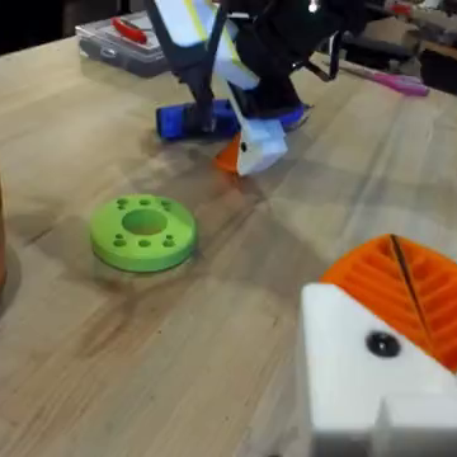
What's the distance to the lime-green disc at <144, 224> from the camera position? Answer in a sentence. The lime-green disc at <144, 224> lies at roughly 41.2 centimetres from the camera.
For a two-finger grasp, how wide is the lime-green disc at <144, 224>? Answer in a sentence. Width-wise, the lime-green disc at <144, 224> comes in at 8.4 centimetres.
